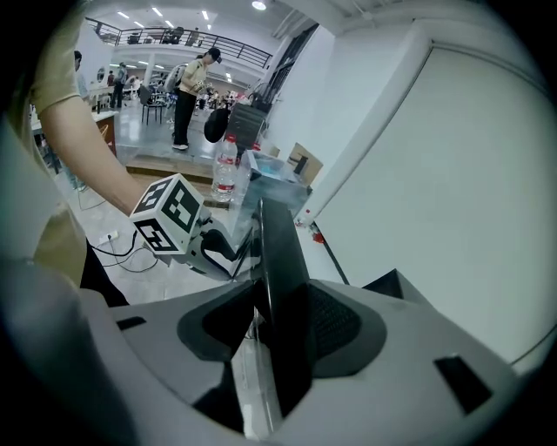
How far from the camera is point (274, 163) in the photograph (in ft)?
4.11

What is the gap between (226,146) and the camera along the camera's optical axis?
1452mm

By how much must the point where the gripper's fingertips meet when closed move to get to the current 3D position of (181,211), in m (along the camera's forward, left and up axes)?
(0.027, 0.110, 0.061)

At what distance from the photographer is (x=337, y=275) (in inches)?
42.44

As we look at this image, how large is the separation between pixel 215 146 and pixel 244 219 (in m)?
2.13

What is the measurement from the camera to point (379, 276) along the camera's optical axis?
73.2 centimetres

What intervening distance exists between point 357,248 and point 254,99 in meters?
2.76

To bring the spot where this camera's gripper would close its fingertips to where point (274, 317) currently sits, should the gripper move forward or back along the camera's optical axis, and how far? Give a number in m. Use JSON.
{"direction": "back", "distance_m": 0.020}

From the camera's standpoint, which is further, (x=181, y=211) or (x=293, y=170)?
(x=293, y=170)

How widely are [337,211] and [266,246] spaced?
1135 mm

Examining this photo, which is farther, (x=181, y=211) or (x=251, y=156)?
(x=251, y=156)

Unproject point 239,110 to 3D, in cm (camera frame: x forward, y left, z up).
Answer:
(157.7, 60.5, 158.6)

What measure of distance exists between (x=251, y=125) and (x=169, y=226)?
224.3 centimetres

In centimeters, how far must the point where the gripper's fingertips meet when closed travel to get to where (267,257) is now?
2.0

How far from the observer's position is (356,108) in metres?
0.74

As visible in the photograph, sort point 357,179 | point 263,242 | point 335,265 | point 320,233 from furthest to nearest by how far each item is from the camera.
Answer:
point 320,233 > point 335,265 > point 357,179 > point 263,242

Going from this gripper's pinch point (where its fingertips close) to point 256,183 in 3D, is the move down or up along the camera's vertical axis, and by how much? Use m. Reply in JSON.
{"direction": "up", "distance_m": 0.284}

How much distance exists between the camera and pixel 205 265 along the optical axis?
0.20 m

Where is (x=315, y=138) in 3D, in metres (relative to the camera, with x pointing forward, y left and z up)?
(1.134, -0.332, 0.756)

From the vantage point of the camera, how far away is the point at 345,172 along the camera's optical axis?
1.00 metres

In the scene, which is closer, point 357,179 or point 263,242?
point 263,242

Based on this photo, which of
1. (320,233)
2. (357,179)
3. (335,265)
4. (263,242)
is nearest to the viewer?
(263,242)

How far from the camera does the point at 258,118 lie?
1.75 metres

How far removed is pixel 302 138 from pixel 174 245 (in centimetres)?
154.1

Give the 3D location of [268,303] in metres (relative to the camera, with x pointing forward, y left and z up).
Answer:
(0.094, 0.010, -0.069)

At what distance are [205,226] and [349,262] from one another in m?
1.07

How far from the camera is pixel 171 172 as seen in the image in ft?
4.34
